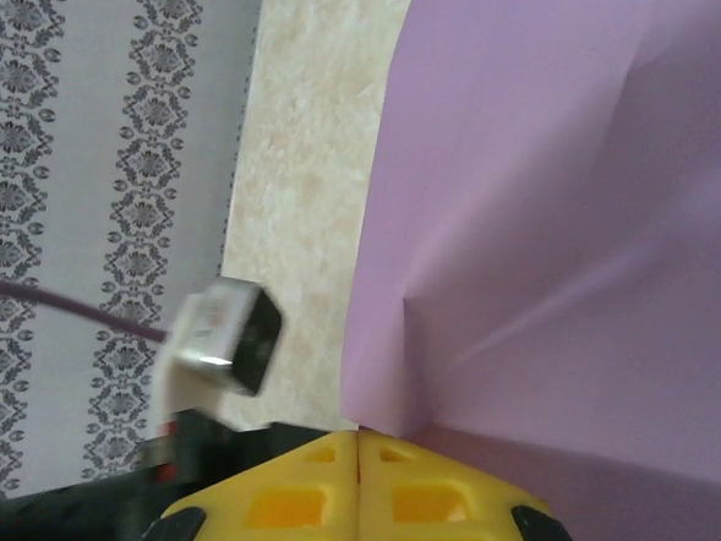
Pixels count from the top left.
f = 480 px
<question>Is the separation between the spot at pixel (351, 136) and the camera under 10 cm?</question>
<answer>no</answer>
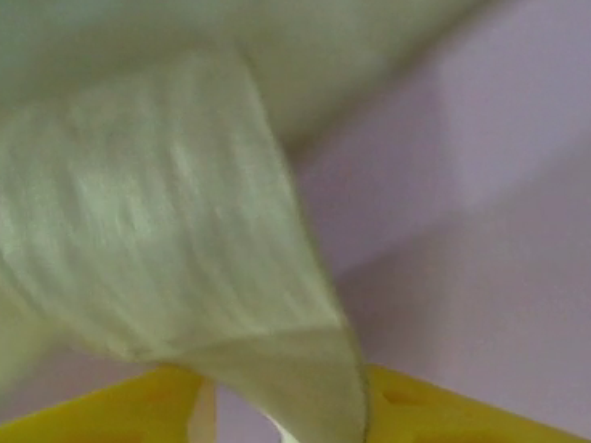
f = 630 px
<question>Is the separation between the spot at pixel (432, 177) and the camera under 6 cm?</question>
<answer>no</answer>
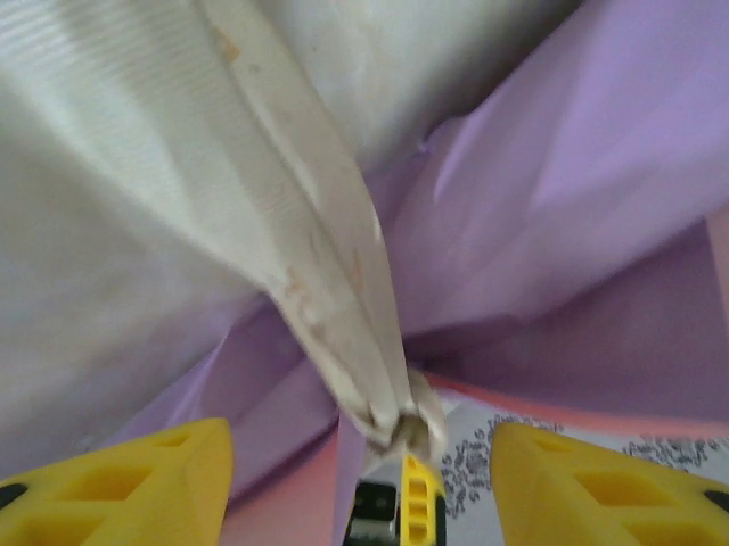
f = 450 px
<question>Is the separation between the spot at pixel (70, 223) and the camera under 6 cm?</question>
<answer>no</answer>
